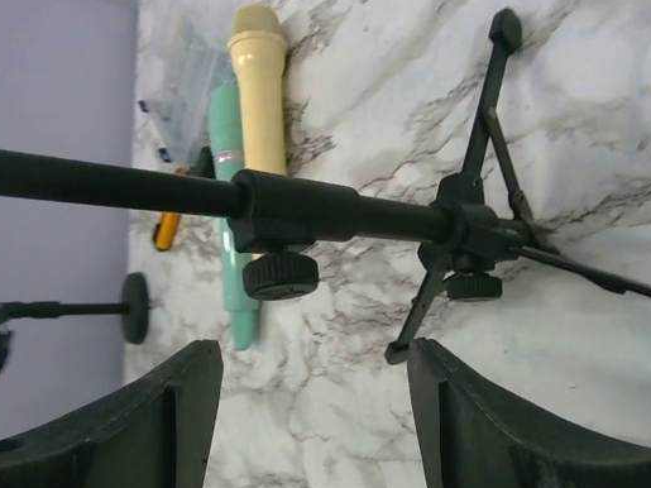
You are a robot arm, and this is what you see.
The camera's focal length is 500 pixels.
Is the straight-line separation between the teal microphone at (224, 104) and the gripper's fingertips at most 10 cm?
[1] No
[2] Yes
1

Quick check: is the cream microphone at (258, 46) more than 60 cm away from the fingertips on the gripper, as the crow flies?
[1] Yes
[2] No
2

